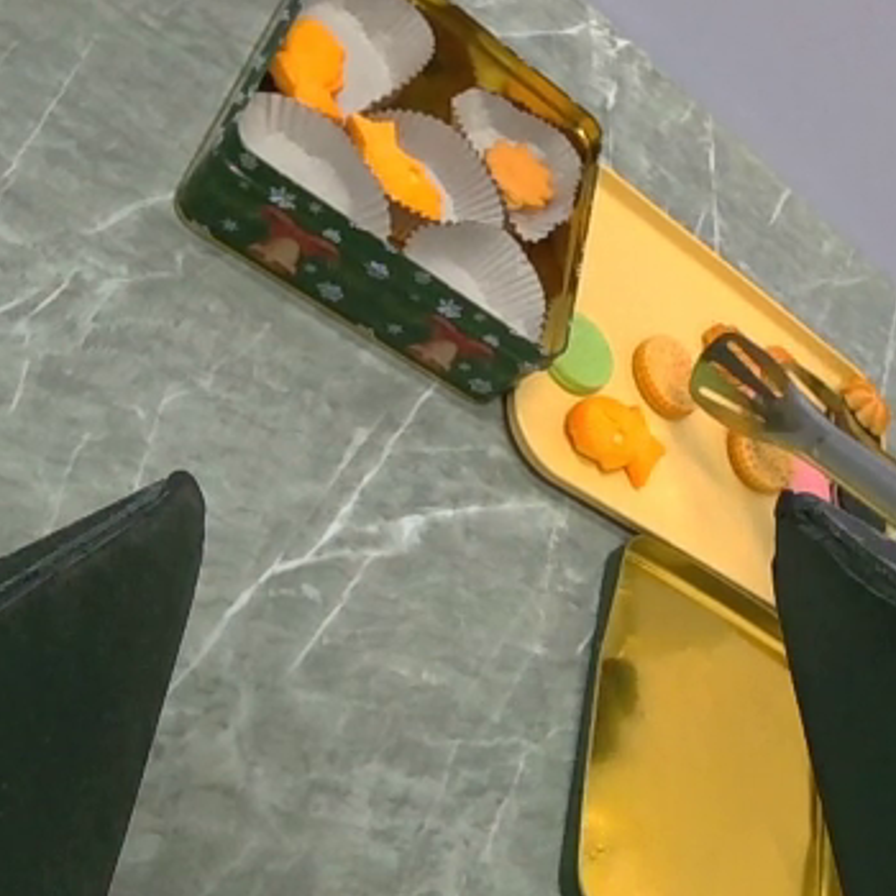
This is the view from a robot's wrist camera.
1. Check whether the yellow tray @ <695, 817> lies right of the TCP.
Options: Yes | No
Yes
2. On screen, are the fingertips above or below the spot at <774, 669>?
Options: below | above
above
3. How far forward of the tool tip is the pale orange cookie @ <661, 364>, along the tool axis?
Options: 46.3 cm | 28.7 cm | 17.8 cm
28.7 cm
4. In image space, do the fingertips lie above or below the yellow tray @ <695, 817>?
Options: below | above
above
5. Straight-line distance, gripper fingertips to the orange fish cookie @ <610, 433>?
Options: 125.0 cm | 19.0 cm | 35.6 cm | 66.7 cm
35.6 cm
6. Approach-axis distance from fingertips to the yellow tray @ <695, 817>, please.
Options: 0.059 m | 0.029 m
0.059 m
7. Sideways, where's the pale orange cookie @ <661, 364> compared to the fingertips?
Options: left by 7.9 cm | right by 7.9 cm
right by 7.9 cm
